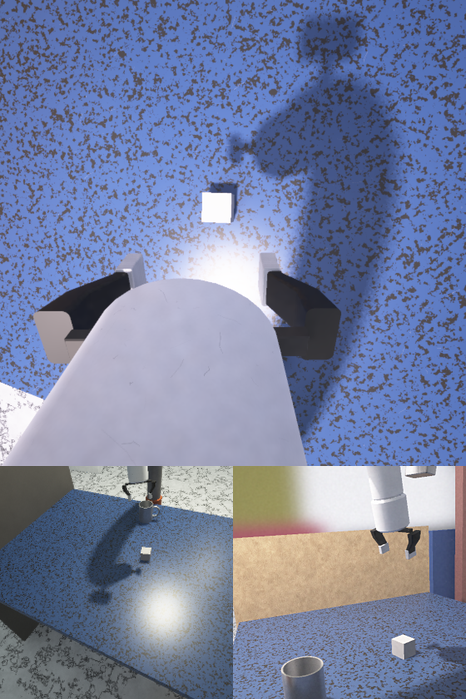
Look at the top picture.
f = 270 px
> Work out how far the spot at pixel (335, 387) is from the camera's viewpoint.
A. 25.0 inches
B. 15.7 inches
B
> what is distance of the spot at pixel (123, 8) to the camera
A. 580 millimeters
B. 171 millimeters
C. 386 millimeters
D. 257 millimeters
C
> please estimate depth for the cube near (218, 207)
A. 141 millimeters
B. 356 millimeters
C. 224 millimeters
B
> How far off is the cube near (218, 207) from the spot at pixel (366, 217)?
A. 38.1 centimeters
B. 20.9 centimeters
B
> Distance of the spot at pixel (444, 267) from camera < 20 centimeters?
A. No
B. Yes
A
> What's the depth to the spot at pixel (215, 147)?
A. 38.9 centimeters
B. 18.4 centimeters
A
